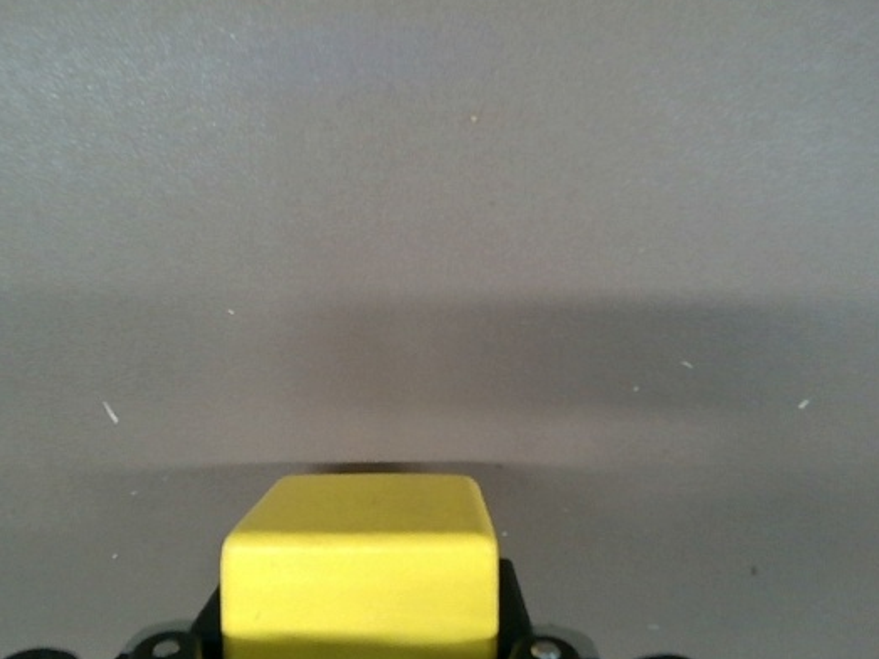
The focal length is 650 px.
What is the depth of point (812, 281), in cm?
17.4
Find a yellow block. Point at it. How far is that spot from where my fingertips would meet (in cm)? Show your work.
Where the fingertips would meet: pixel (378, 594), depth ~ 16.4 cm
Yellow block: pixel (362, 577), depth ~ 12.0 cm
Forward = object depth - fingertip depth = 12.0 - 16.4 = -4.4 cm
Right of the fingertips ~ 0.0 cm
Down from the fingertips ~ -1.9 cm
Total distance = sqrt(forward**2 + right**2 + down**2) = sqrt((-4.4)**2 + 0.0**2 + (-1.9)**2) = 4.8 cm
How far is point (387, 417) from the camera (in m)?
0.18
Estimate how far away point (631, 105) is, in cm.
16.2
